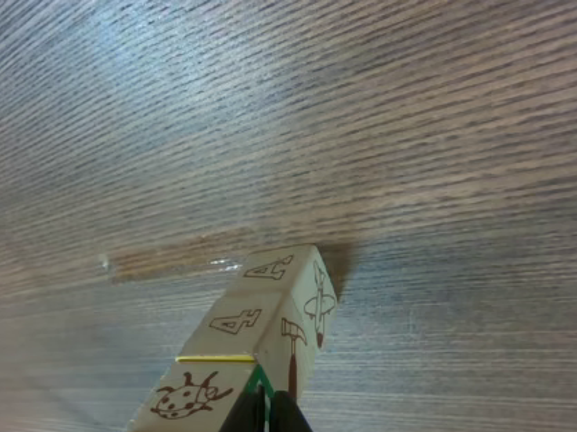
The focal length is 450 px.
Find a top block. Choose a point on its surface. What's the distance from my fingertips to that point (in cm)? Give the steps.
Where the fingertips would meet: at (265, 411), depth ≈ 9.5 cm
Top block: at (280, 269), depth ≈ 16.0 cm
Ahead = object depth − fingertip depth = 16.0 − 9.5 = 6.5 cm
Right of the fingertips ≈ 0.5 cm
Down from the fingertips ≈ -2.7 cm
Straight-line distance = √(ahead² + right² + down²) = √(6.5² + 0.5² + (-2.7)²) = 7.1 cm
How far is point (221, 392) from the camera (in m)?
0.116
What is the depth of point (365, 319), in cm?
18.1
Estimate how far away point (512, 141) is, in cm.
12.6
